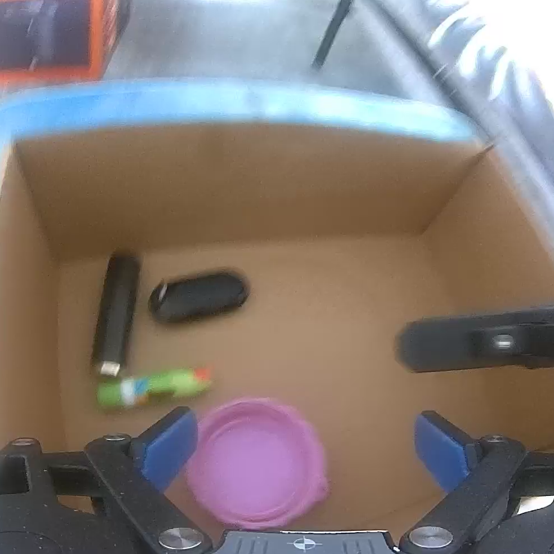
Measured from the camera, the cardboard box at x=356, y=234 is 32.3 cm away.
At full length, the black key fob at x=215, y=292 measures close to 6.4 cm.
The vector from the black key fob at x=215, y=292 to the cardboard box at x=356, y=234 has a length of 12.6 cm.
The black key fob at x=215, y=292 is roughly 2.6 cm across.
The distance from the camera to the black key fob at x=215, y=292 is 25.8 cm.
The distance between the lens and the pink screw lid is 20.5 cm.
